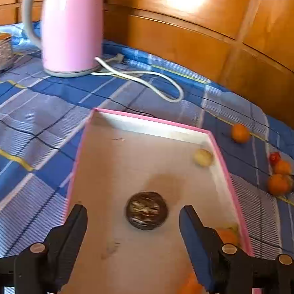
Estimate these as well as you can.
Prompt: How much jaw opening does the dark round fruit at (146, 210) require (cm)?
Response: Around 4.4 centimetres, I'd say.

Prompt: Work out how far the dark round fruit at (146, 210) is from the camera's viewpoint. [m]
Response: Roughly 0.190 metres from the viewpoint.

